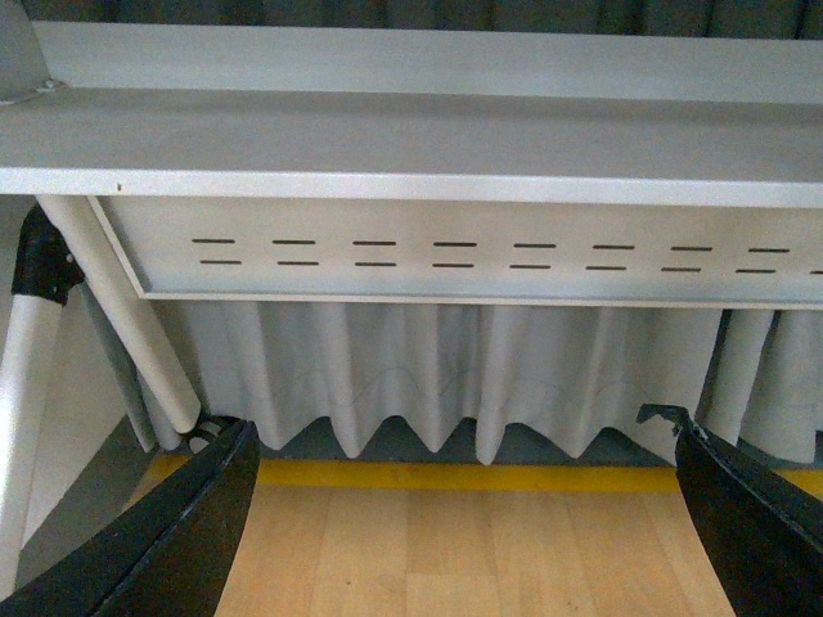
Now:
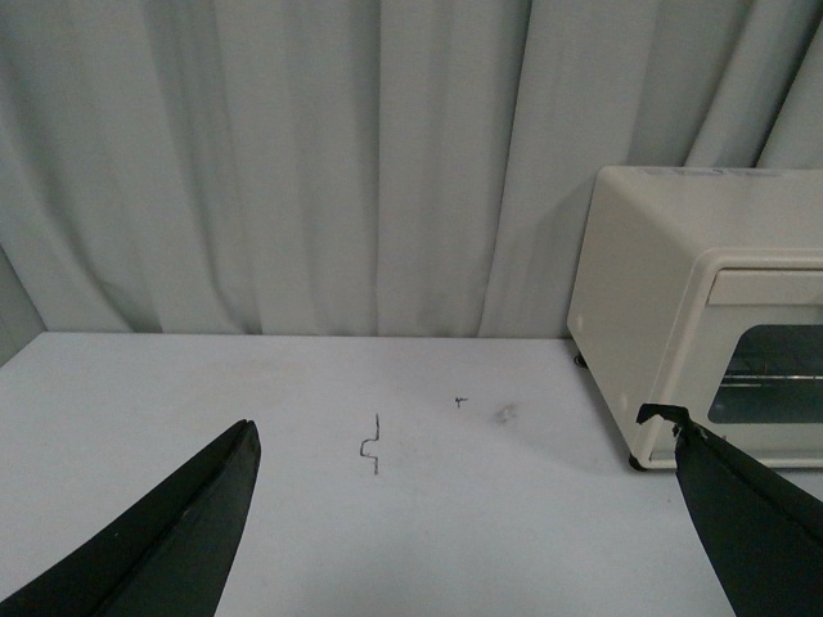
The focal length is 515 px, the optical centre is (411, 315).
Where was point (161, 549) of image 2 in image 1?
on the gripper
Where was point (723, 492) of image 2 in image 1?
on the gripper
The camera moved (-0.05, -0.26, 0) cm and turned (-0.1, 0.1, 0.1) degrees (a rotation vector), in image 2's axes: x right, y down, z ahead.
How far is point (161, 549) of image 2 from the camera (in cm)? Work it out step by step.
Match in image 1: it moves with the camera, so can't triangulate
Depth by eye: about 6.8 cm
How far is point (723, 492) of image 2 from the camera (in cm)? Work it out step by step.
Match in image 1: it moves with the camera, so can't triangulate
Depth by eye: about 8.5 cm
